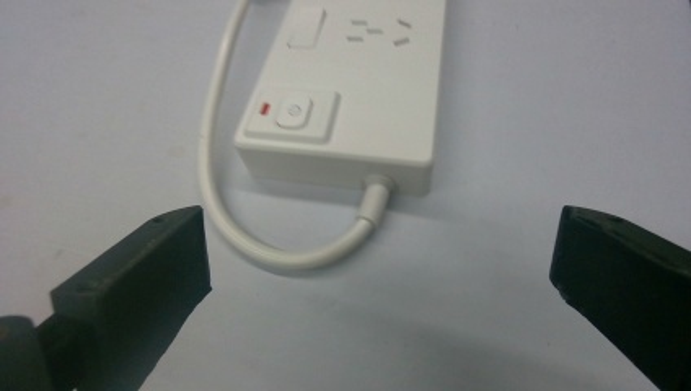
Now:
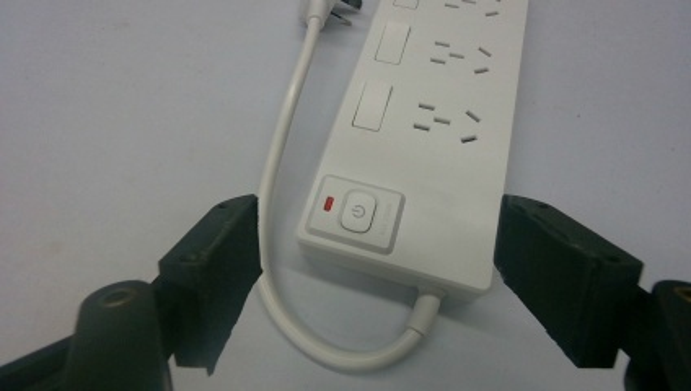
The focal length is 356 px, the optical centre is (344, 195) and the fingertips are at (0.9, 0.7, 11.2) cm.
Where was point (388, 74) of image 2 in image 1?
[320, 2]
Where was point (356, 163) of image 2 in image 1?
[292, 75]
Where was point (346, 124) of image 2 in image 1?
[282, 47]
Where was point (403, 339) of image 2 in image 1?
[352, 230]
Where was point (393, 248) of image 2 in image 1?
[331, 138]
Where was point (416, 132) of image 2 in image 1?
[350, 44]
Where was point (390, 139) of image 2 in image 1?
[324, 52]
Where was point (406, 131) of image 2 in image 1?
[340, 43]
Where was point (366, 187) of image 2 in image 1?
[301, 91]
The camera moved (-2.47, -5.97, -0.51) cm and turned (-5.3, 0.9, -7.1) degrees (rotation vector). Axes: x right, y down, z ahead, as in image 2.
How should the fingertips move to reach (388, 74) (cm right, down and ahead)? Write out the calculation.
Same point in image 1: (320, 2)
Lens distortion: small
Without the rotation = (320, 2) rotated by (5.3, -0.9, 7.1) degrees = (340, -45)
Disparity in y = -45 - 74 = -119 px
Pixels from centre = -45 - 195 = -240 px
Depth = (focal length * move down - pixels from centre * move ahead) / disparity = (356 * (-5.97) - (-240) * (-0.51)) / (-119) = (-2125.32 - 122.4) / (-119) = -2247.72 / (-119) = 18.9 cm
Right of the camera = (x - centre x) * depth / focal length = (388 - 344) * 18.9 / 356 = 2.3 cm
Down from the camera = (y - centre y) * depth / focal length = (74 - 195) * 18.9 / 356 = -6.4 cm
Offset = (right, down, depth) - fingertips = (2.3, -6.4, 18.9) - (0.9, 0.7, 11.2) = (1.4, -7.1, 7.7) cm
Between the fingers? no
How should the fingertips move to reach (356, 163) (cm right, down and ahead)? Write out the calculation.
Same point in image 1: (292, 75)
Lens distortion: small
Without the rotation = (292, 75) rotated by (5.3, -0.9, 7.1) degrees = (302, 31)
Disparity in y = 31 - 163 = -132 px
Pixels from centre = 31 - 195 = -164 px
Depth = (focal length * move down - pixels from centre * move ahead) / disparity = (356 * (-5.97) - (-164) * (-0.51)) / (-132) = (-2125.32 - 83.64) / (-132) = -2208.96 / (-132) = 16.7 cm
Right of the camera = (x - centre x) * depth / focal length = (356 - 344) * 16.7 / 356 = 0.6 cm
Down from the camera = (y - centre y) * depth / focal length = (163 - 195) * 16.7 / 356 = -1.5 cm
Offset = (right, down, depth) - fingertips = (0.6, -1.5, 16.7) - (0.9, 0.7, 11.2) = (-0.3, -2.2, 5.5) cm
Between the fingers? no
